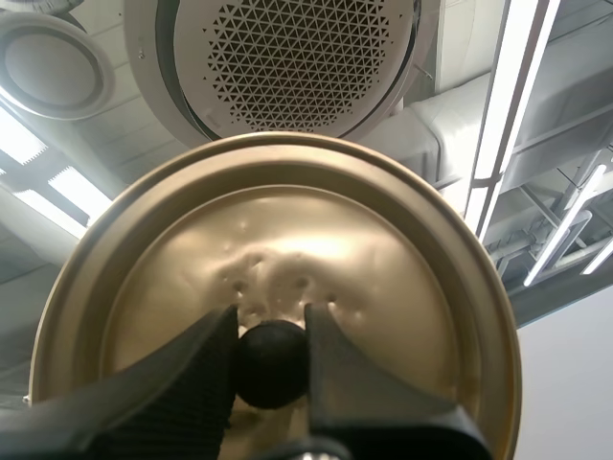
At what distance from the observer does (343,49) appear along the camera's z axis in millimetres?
1295

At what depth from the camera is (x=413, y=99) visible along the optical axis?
2409 mm

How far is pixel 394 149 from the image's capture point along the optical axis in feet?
7.268

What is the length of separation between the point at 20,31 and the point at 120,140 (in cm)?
155.2

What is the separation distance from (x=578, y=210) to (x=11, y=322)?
5000 mm

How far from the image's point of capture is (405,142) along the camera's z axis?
7.293 ft

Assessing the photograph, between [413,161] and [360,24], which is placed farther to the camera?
[413,161]

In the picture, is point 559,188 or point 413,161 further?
point 559,188

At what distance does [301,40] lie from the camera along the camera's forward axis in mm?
1212

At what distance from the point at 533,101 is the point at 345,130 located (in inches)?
54.41

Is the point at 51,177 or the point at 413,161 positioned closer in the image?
the point at 51,177

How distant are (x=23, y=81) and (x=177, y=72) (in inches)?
17.77

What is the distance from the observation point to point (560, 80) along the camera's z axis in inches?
88.56

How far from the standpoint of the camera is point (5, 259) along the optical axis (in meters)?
2.750

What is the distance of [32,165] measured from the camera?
1316 millimetres

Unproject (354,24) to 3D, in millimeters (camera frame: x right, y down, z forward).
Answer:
(139, -683, 1237)

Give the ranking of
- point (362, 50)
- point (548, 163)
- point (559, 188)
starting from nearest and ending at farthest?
point (362, 50)
point (548, 163)
point (559, 188)

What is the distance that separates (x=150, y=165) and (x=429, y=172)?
194.3 centimetres

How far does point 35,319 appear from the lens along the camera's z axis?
229.6cm

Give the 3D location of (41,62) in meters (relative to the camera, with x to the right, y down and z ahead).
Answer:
(-0.796, -0.487, 1.081)

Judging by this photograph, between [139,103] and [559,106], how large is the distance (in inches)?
104.75

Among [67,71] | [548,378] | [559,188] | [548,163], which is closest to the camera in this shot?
[548,378]

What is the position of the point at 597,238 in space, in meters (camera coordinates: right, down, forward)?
(3.903, 0.128, 5.071)
